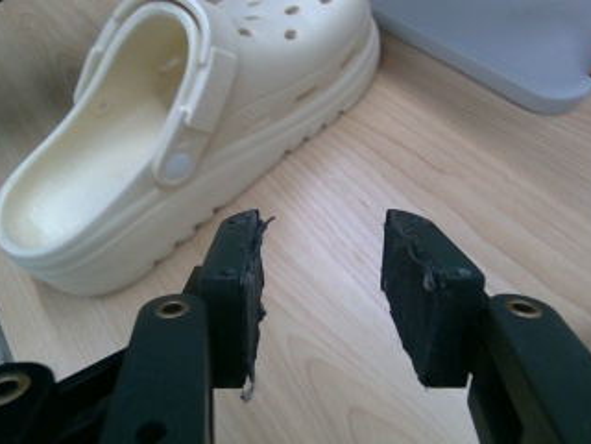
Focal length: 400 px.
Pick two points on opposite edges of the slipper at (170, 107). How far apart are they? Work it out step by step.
Actual span ≈ 11.4 cm
Edges: (106, 28), (239, 192)
Span in the image = sqrt((239 - 106)^2 + (192 - 28)^2) = 211 px
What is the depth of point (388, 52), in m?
0.291
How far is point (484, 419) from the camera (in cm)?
6.8
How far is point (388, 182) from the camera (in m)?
0.238
